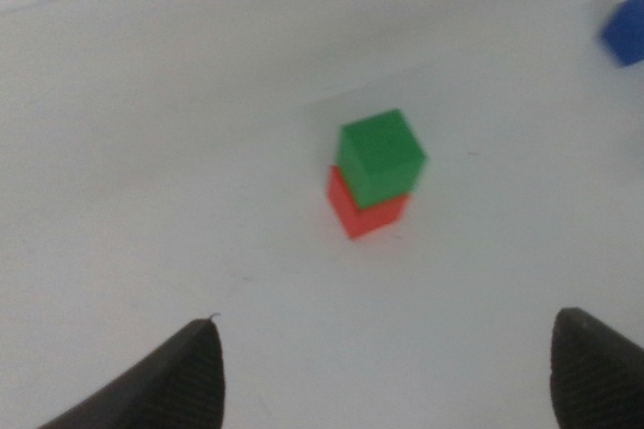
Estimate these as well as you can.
Project the centers of the small matte dark blue cube at (641, 24) and the green cube at (382, 155) onto the image's horizontal axis. Which end of the resulting interval, left or right, comes from the small matte dark blue cube at (641, 24)?

right

With image rows numbered from the top starting at zero, is the row number of the green cube at (382, 155) smaller than that of the small matte dark blue cube at (641, 24)?

no

Suppose the robot is aiming for the green cube at (382, 155) but is positioned above the small matte dark blue cube at (641, 24) by mistake. To fix this, should it move right or left?

left

